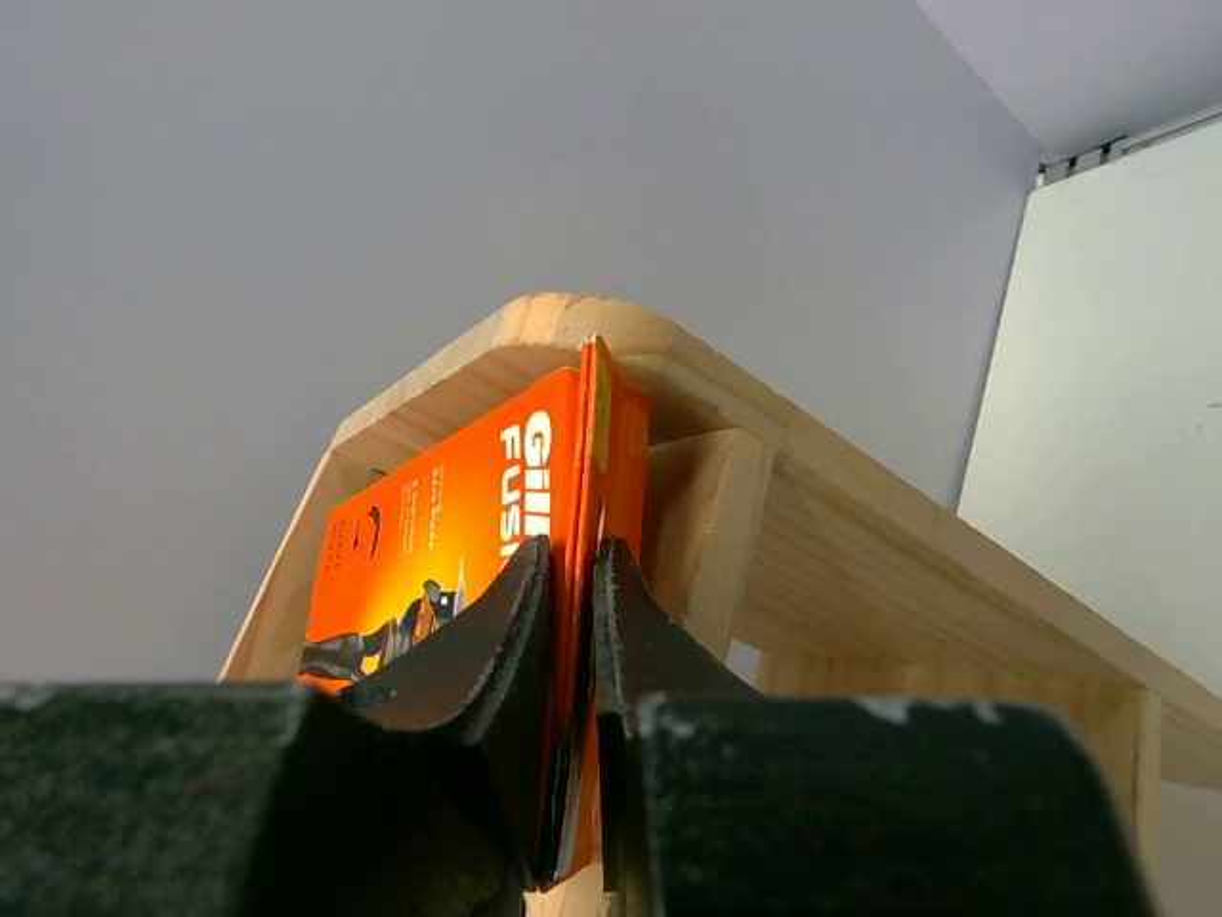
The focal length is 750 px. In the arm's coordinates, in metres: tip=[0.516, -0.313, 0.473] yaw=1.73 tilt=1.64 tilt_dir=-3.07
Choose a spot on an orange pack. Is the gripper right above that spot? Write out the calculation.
Orange pack: pixel (554, 463)
Where the gripper would land: (697, 610)
Error right in the picture ~ 0.006 m (as if seen from straight overhead; perspective puts the point's pixel left of the landing spot)
Error up in the picture ~ 0.013 m
Picture right, in the arm's axes = (cos(yaw), sin(yaw)) = (cos(1.73), sin(1.73)) = (-0.159, 0.987)
Picture up, in the arm's axes = (-sin(yaw), cos(yaw)) = (-0.987, -0.159)
Move = error right * picture right + error up * picture up = 0.006 * (-0.159, 0.987) + 0.013 * (-0.987, -0.159) = (-0.014, 0.004) m
Target = tip + move = (0.516, -0.313) + (-0.014, 0.004) = (0.502, -0.309) m
Length of the move = sqrt((-0.014)**2 + 0.004**2) = 0.015 m
Lined up (within 0.02 m)? 0.015 < 0.02, so yes
